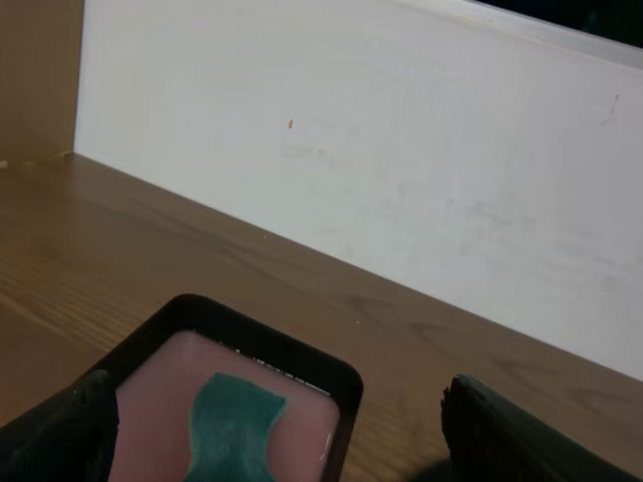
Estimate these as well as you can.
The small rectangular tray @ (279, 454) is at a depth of 32.7 cm.
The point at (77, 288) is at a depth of 41.2 cm.
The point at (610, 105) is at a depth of 52.4 cm.
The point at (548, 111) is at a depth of 53.8 cm.
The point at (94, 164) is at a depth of 67.6 cm.
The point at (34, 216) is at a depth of 49.4 cm.
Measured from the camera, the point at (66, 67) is 61.0 cm away.
